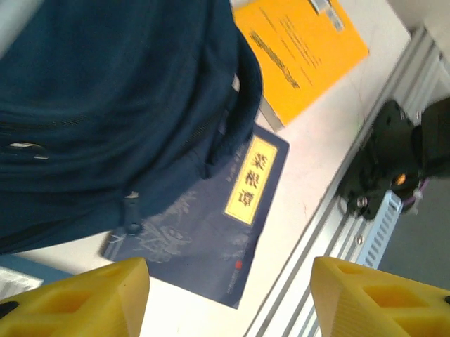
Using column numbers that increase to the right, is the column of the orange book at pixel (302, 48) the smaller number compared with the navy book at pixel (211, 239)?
no
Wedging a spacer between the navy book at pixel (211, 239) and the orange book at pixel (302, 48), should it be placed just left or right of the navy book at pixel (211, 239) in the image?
right
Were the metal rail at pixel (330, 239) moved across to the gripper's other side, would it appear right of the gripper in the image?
no
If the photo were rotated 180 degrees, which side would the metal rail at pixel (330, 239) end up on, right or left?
left
